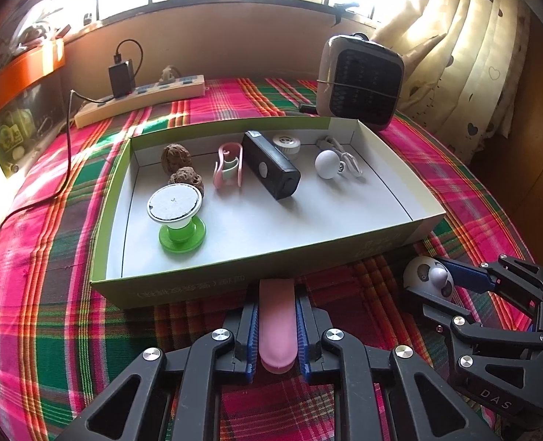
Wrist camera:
Question: In this picture, how far from the camera is the desk seen at [441, 174]?
Answer: 25.7 cm

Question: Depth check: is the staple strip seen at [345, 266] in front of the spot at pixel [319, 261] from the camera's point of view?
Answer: I can't spot any staple strip.

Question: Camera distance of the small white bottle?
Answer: I can't find the small white bottle in this picture.

